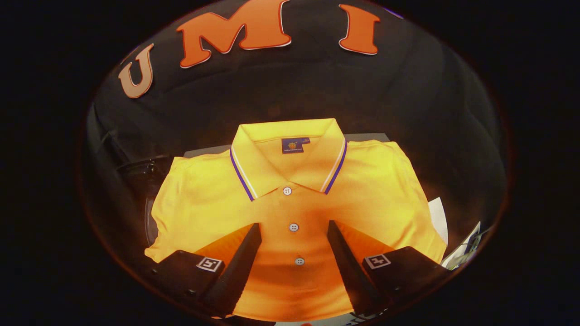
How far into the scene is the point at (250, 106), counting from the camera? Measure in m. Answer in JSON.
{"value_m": 0.561}
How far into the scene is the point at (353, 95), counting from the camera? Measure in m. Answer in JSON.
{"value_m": 0.576}
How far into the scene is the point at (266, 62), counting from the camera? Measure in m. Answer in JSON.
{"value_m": 0.397}
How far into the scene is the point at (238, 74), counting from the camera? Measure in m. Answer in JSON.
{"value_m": 0.418}
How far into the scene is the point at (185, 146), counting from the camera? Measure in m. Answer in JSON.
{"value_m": 0.650}
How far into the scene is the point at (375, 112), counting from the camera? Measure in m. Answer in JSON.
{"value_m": 0.672}
